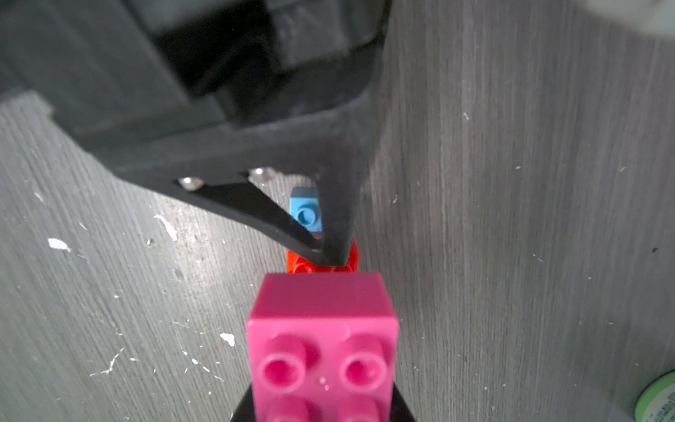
The actual distance between the spot at pixel [144, 368] and the spot at pixel [23, 323] is close to 7.1 centimeters.
The spot at pixel [395, 71] has a depth from the camera of 13.3 centimeters.
The range from the camera to the spot at pixel [220, 404] is 17.9 centimeters.
